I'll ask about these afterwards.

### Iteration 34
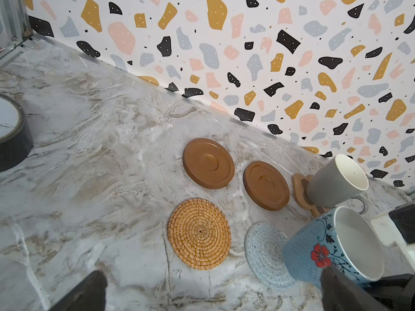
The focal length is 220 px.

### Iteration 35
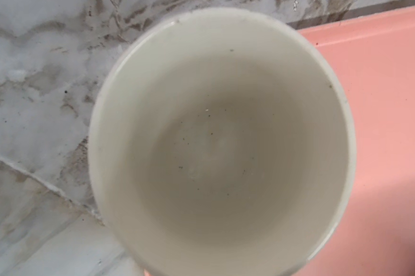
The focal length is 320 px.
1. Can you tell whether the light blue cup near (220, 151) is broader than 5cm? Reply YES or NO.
YES
